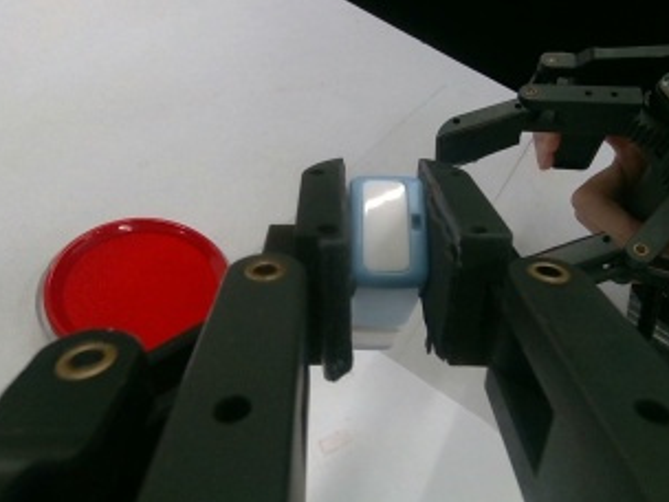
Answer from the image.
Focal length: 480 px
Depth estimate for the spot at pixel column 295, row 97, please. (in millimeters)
Roughly 355 millimetres.

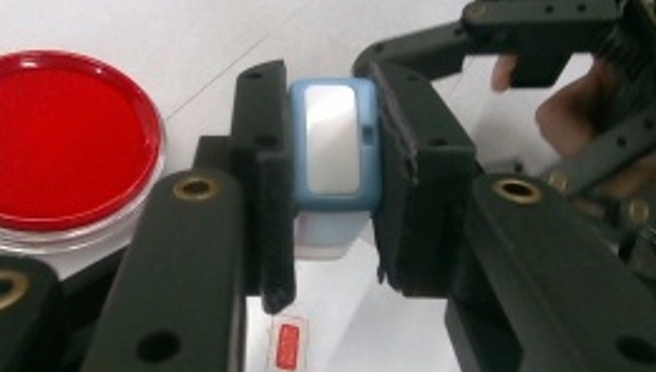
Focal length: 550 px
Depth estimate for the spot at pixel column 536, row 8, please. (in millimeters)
Roughly 188 millimetres.

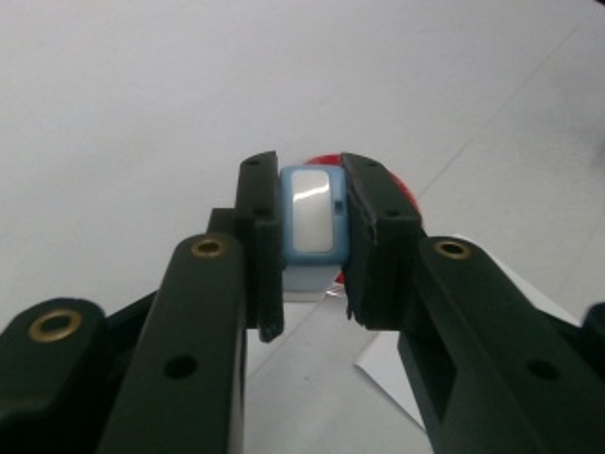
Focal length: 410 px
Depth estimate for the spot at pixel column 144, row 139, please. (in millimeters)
Roughly 221 millimetres.

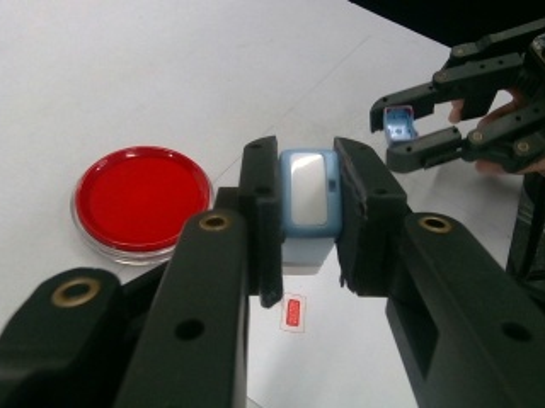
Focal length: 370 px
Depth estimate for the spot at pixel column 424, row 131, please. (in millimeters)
Roughly 330 millimetres.

